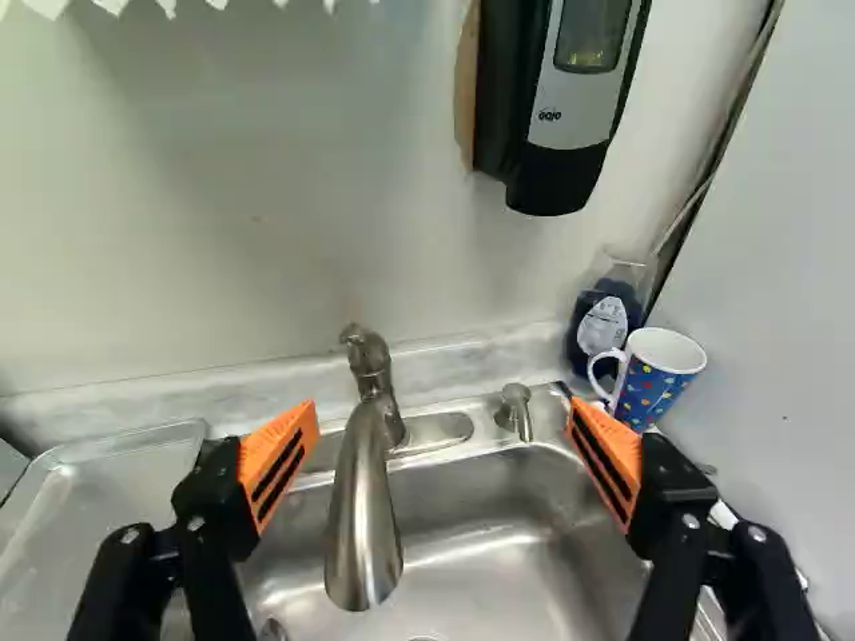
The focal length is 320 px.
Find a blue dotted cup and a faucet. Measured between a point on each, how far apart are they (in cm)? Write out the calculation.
Blue dotted cup: pixel (660, 359), depth ≈ 40.5 cm
Faucet: pixel (364, 561), depth ≈ 19.6 cm
Gap in the image plane ≈ 34.5 cm
Depth gap = 40.5 − 19.6 = 20.9 cm
Distance = √(gap in the image plane² + depth gap²) = √(34.5² + 20.9²) = 40.3 cm
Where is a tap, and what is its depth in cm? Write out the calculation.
Pixel: (512, 417)
Edge pixels: (513, 383), (513, 430)
Span in pixels = 430 − 383 = 47 px
Real span ≈ 7.4 cm
Depth = focal length × real span / span in pixels = 320 × 7.4 / 47 = 50.4 cm
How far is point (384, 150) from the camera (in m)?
0.336
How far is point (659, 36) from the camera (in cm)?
31.6
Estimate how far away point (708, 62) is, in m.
0.336
